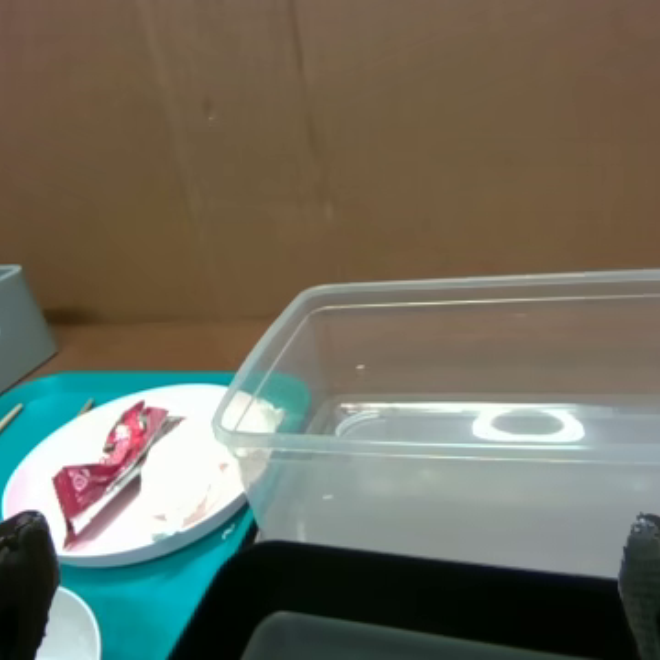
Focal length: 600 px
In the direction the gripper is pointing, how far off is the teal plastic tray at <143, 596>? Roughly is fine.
About 16 cm
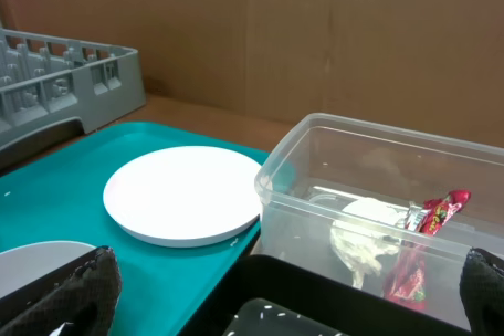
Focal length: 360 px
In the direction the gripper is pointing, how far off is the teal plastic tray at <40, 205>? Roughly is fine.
About 25 cm
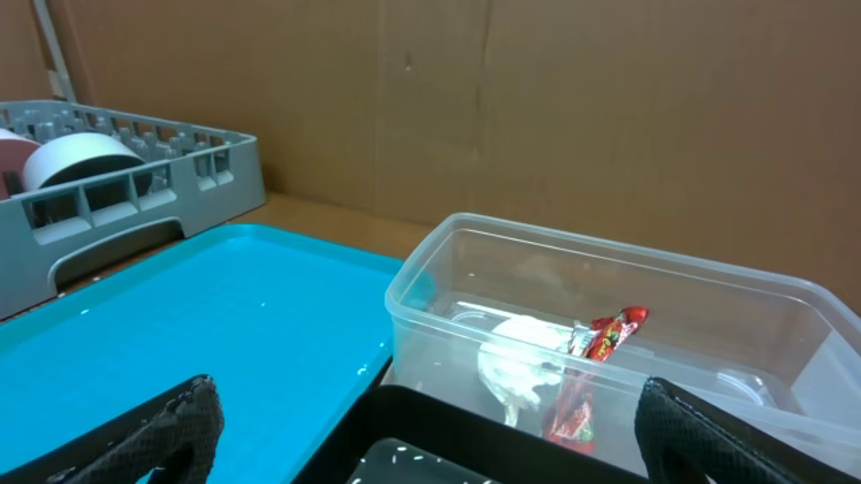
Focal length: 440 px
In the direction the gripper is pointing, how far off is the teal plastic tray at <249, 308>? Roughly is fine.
About 29 cm
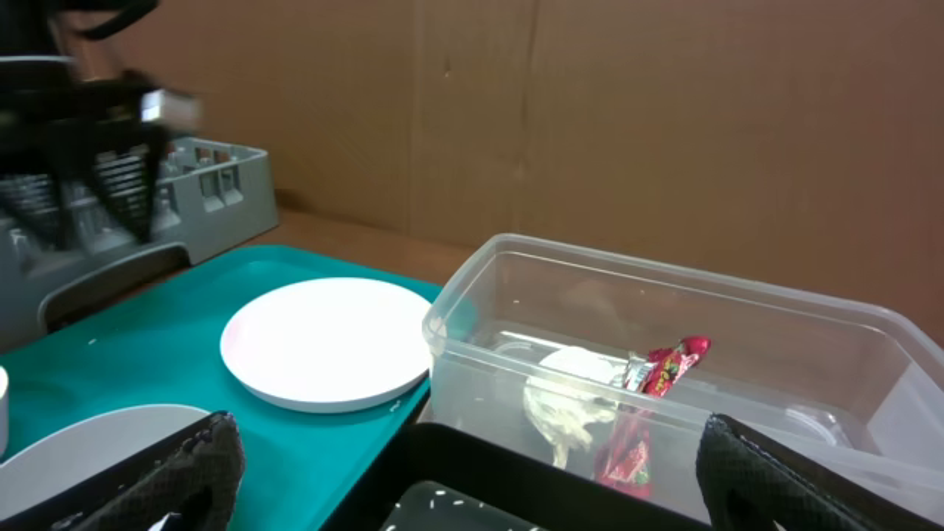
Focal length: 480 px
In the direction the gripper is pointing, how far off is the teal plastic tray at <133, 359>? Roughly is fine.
About 25 cm
